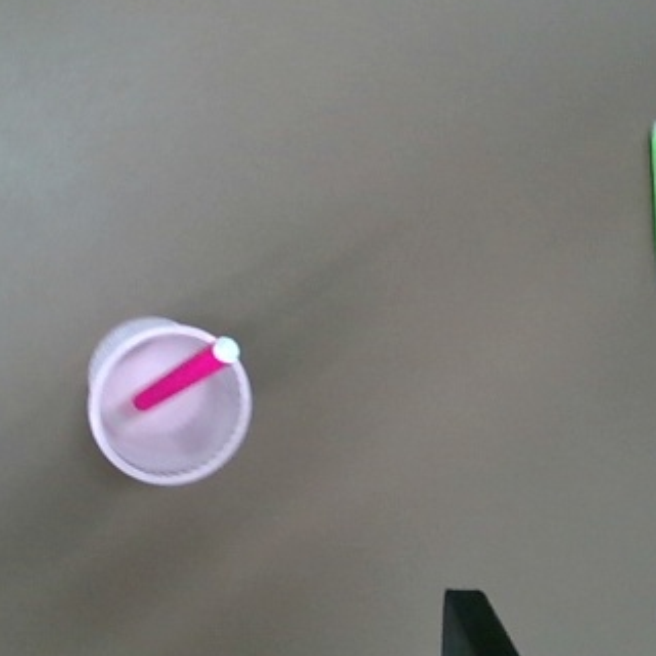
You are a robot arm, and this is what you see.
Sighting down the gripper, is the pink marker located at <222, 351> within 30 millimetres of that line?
Yes.

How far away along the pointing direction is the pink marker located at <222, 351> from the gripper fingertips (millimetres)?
278 millimetres.

